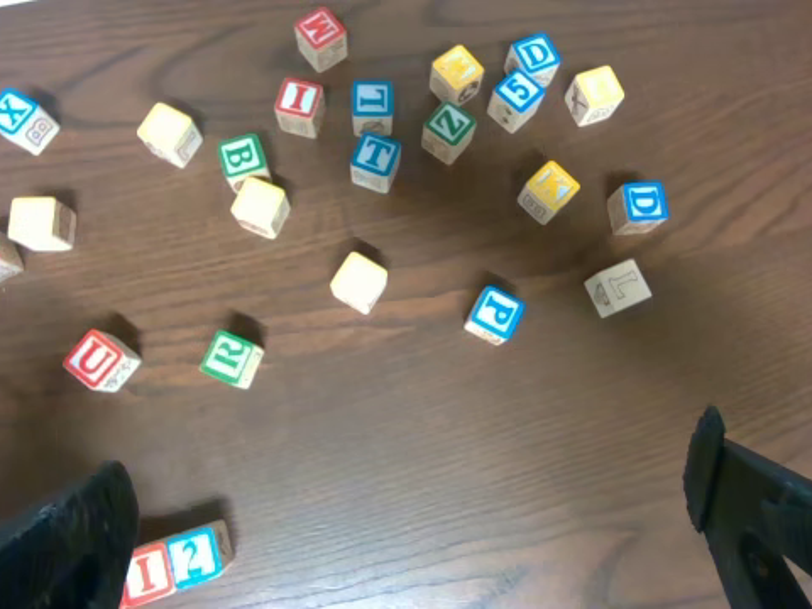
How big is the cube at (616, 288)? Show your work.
Physical size ≈ 3.7 cm
Endpoints: (592, 299), (642, 277)
Size in the image = √((642 − 592)² + (299 − 277)²) = 55 px
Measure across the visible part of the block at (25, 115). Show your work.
Physical size ≈ 3.4 cm
Endpoints: (8, 140), (36, 102)
Size in the image = √((36 − 8)² + (140 − 102)²) = 47 px
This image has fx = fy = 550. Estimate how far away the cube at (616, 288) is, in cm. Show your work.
Distance = focal length × physical size ÷ size in the image = 550 × 3.7 ÷ 55 = 37.0 cm
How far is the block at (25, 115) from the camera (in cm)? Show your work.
Distance = focal length × physical size ÷ size in the image = 550 × 3.4 ÷ 47 = 39.8 cm
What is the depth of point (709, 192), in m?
0.445
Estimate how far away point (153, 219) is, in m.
0.418
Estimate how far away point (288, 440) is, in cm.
38.6
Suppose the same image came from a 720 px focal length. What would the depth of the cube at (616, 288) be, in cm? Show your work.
Distance = focal length × physical size ÷ size in the image = 720 × 3.7 ÷ 55 = 48.4 cm
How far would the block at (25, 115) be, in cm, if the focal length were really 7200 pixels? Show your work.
Distance = focal length × physical size ÷ size in the image = 7200 × 3.4 ÷ 47 = 520.9 cm
